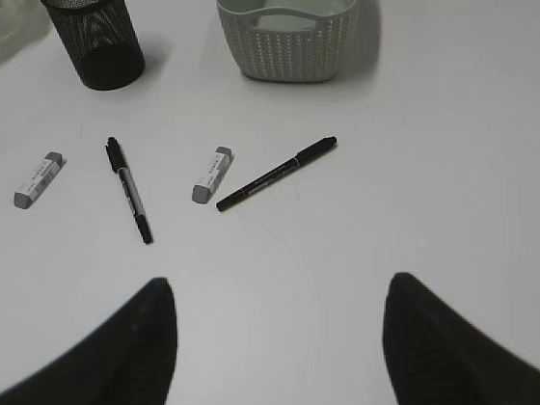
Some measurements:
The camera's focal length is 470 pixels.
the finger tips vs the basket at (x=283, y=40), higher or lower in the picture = lower
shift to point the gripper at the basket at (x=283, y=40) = 0.9 cm right, then 3.4 cm up
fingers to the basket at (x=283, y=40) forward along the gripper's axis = 40.3 cm
